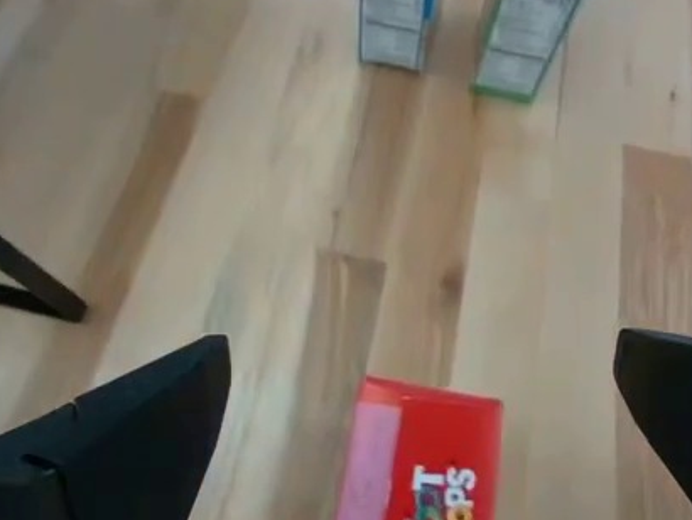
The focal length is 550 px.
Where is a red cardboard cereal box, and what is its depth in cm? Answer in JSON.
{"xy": [421, 475], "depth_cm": 16.7}
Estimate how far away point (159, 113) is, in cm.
36.1
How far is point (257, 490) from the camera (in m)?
0.270
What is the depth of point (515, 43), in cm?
32.5
